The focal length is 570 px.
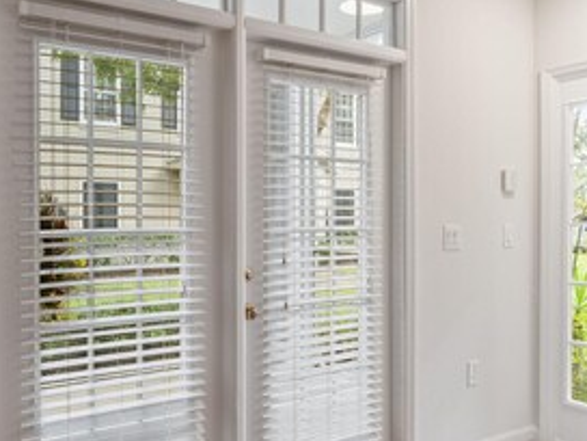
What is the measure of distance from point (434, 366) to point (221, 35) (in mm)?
1831

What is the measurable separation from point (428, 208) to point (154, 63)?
1480 mm

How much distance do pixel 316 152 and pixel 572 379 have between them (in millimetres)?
1911

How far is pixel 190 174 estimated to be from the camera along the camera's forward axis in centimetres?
207

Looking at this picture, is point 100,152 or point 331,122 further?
point 331,122

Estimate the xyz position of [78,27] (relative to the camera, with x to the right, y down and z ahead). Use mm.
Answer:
(-722, -644, 1809)

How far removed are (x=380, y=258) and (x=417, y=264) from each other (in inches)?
7.9

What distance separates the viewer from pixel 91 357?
1.85 metres

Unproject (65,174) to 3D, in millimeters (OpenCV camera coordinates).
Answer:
(-755, -153, 1789)

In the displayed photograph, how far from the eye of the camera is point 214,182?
6.99 feet

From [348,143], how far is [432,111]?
534mm

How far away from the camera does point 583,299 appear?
3137 millimetres

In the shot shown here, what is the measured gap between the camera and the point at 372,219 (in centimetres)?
262

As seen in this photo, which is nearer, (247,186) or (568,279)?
(247,186)

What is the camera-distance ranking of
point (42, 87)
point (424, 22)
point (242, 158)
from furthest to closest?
point (424, 22)
point (242, 158)
point (42, 87)

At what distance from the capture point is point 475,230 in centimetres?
300

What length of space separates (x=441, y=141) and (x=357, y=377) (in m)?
1.19

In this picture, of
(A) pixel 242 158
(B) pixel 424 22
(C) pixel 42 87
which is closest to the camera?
(C) pixel 42 87

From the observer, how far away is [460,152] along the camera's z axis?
2.93m

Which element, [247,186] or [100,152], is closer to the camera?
[100,152]

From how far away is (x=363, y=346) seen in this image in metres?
2.60

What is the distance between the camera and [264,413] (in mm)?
2284

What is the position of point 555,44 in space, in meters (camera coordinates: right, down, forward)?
(1.36, -0.93, 3.17)
